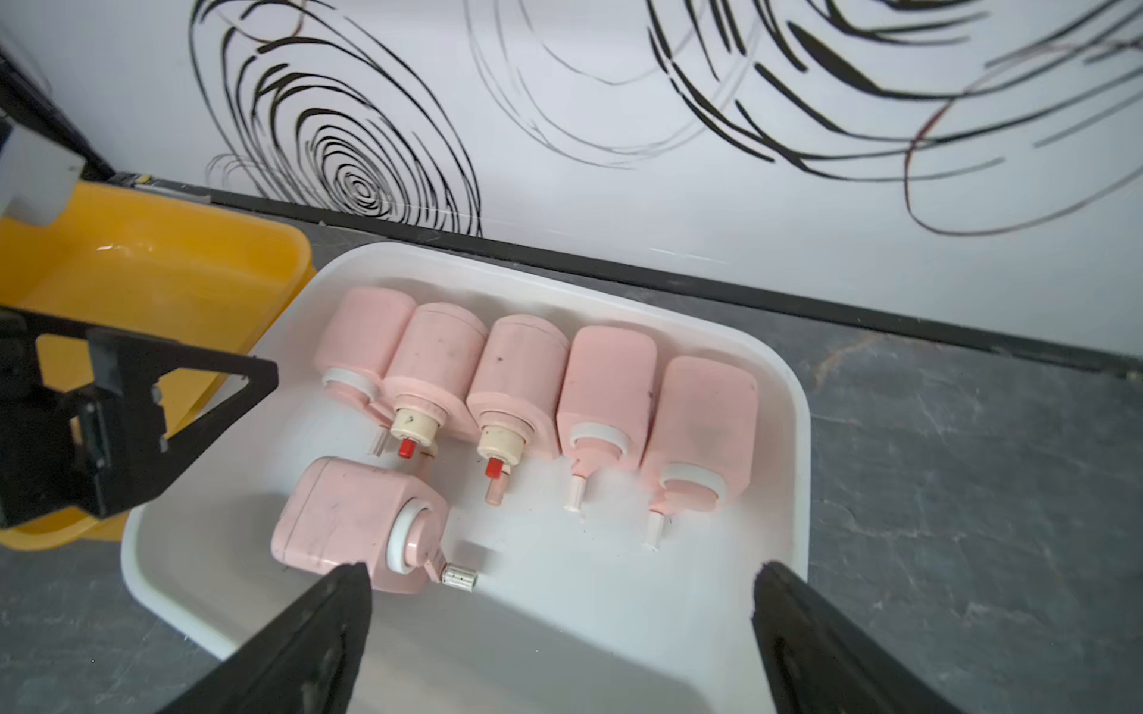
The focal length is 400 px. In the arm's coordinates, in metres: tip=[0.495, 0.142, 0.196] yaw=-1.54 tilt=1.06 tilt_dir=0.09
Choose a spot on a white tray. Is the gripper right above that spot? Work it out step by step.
White tray: at (593, 623)
Where the gripper would land: (586, 622)
Gap right in the picture: about 0.004 m
Gap up in the picture: about 0.000 m
Picture right, in the arm's axes = (cos(yaw), sin(yaw)) = (cos(-1.54), sin(-1.54)) = (0.031, -1.000)
Picture up, in the arm's axes = (-sin(yaw), cos(yaw)) = (1.000, 0.031)
Move = gap right * picture right + gap up * picture up = 0.004 * (0.031, -1.000) + 0.000 * (1.000, 0.031) = (0.000, -0.004) m
Target = tip + move = (0.495, 0.142) + (0.000, -0.004) = (0.495, 0.138) m
Distance to move = sqrt(0.000^2 + (-0.004)^2) = 0.004 m
Lined up (within 0.02 m)? 0.004 < 0.02, so yes
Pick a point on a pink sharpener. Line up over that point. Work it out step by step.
Pink sharpener: at (700, 447)
Where the gripper would land: (586, 622)
Gap right in the picture: about 0.064 m
Gap up in the picture: about 0.071 m
Picture right, in the arm's axes = (cos(yaw), sin(yaw)) = (cos(-1.54), sin(-1.54)) = (0.031, -1.000)
Picture up, in the arm's axes = (-sin(yaw), cos(yaw)) = (1.000, 0.031)
Move = gap right * picture right + gap up * picture up = 0.064 * (0.031, -1.000) + 0.071 * (1.000, 0.031) = (0.073, -0.062) m
Target = tip + move = (0.495, 0.142) + (0.073, -0.062) = (0.568, 0.080) m
Distance to move = sqrt(0.073^2 + (-0.062)^2) = 0.096 m
Already lined up (within 0.02 m)? 0.096 >= 0.02, so no
